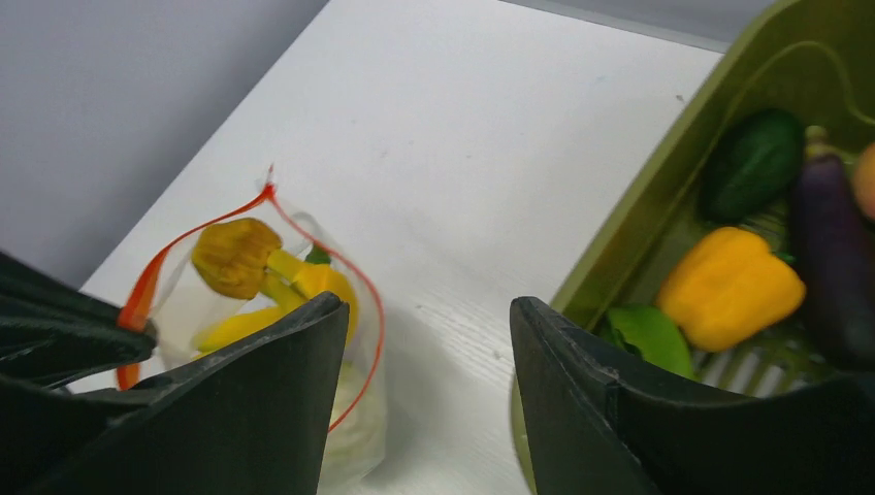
- the dark green vegetable span: 9.6 centimeters
- the dark green vegetable grasp width: 6.2 centimeters
- depth of the yellow pepper: 29.5 centimeters
- real distance the dark green vegetable seen at (x=753, y=165) to the purple eggplant seen at (x=830, y=268): 8.8 centimeters
